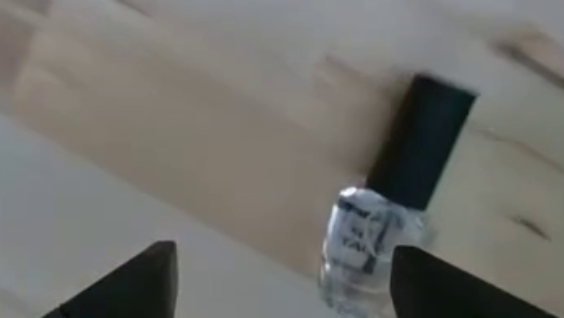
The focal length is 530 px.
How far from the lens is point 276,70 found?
0.424 ft

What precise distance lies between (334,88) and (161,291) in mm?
69

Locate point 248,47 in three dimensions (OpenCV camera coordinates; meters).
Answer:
(-0.008, -0.027, 0.127)

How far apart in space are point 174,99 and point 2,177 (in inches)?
1.88

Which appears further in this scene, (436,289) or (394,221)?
(394,221)

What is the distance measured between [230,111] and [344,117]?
0.028 meters

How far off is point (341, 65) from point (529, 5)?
1.87 inches

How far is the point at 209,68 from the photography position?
0.417 feet

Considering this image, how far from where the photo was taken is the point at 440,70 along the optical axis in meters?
0.135

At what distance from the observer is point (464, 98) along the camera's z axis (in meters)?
0.133

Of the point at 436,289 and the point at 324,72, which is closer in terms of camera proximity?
the point at 436,289

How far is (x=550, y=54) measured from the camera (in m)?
0.137

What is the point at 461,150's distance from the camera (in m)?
0.140

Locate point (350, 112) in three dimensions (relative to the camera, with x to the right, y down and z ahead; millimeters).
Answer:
(17, -11, 134)

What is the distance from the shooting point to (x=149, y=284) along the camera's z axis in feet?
0.268

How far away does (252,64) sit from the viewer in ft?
0.420

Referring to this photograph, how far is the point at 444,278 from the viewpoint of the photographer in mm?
90

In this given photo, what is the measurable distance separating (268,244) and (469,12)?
0.250 ft

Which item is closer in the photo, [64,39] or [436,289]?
[436,289]

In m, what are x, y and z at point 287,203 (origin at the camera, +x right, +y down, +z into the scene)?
(0.001, 0.012, 0.138)

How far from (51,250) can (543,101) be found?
13.3cm
